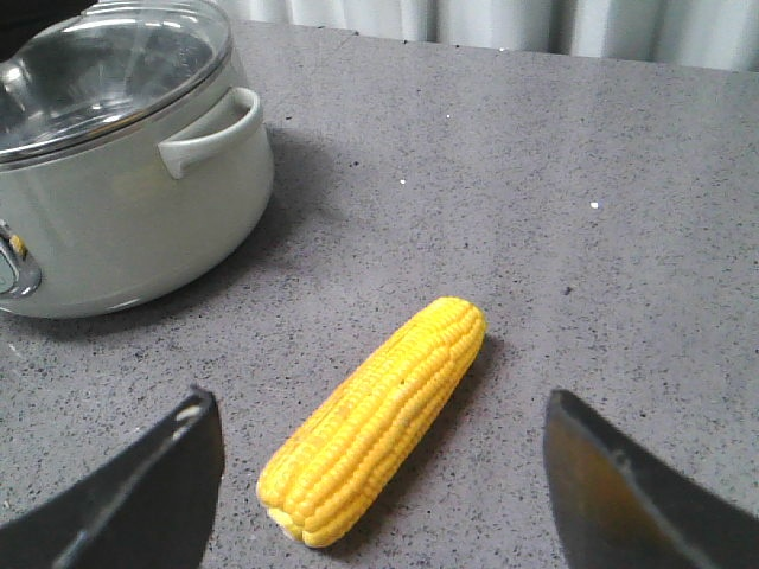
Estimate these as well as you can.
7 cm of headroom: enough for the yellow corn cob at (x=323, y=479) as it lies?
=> yes
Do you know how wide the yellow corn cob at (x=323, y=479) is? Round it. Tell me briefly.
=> About 5 cm, judging by the image.
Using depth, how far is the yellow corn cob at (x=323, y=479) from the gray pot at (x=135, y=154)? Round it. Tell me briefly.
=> About 21 cm.
